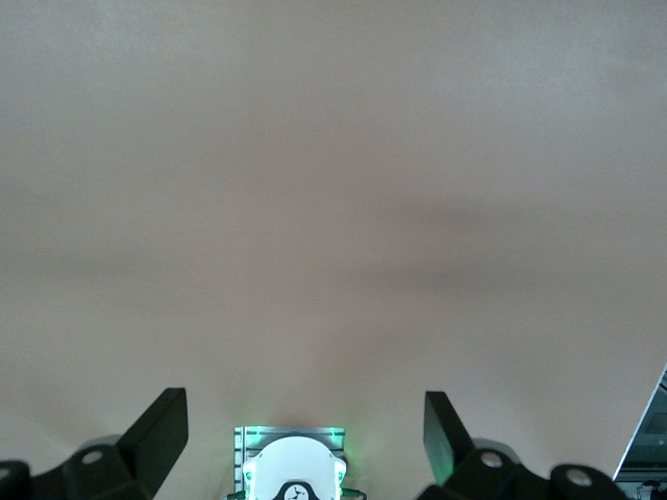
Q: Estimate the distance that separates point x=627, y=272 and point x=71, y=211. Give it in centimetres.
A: 85.5cm.
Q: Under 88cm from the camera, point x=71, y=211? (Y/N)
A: Y.
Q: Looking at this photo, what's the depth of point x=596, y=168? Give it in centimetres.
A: 59.0cm.
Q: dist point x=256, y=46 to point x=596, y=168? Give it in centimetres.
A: 50.9cm.
